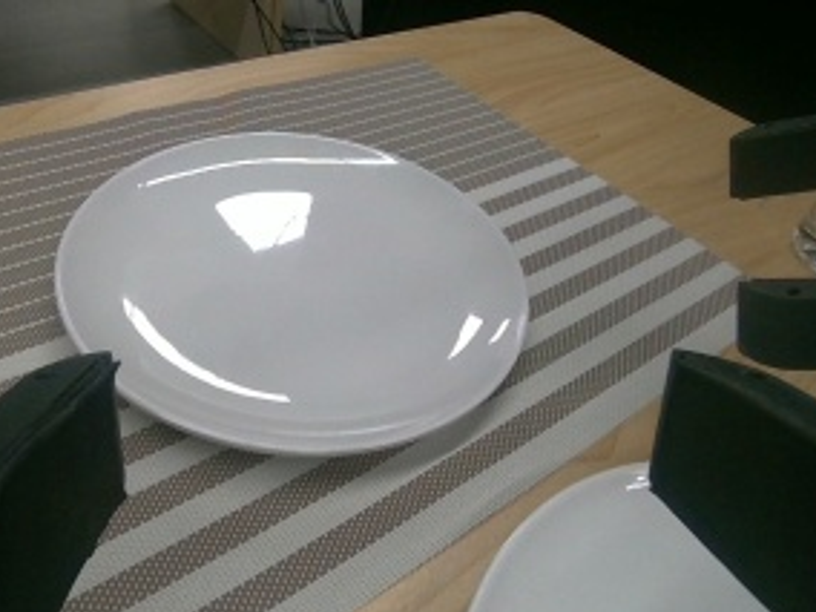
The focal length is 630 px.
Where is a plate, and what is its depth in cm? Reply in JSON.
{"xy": [291, 288], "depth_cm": 28.0}
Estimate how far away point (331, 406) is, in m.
0.236
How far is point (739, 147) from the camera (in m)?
0.217
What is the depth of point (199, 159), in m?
0.317
